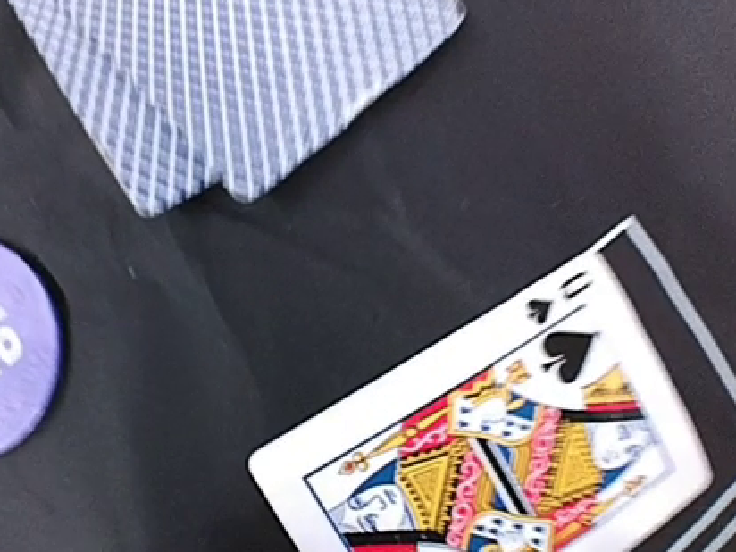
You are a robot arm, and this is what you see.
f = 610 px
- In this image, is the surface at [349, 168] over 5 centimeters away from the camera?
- Yes.
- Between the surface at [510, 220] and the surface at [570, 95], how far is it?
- Around 3.6 centimeters.
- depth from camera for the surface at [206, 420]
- Around 11.4 centimeters.
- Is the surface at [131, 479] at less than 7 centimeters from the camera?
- No.
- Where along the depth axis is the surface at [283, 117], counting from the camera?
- Around 12.1 centimeters.
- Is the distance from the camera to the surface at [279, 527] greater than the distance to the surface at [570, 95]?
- No.
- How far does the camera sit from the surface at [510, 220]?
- Around 12.7 centimeters.
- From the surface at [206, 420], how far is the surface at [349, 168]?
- Around 5.8 centimeters.
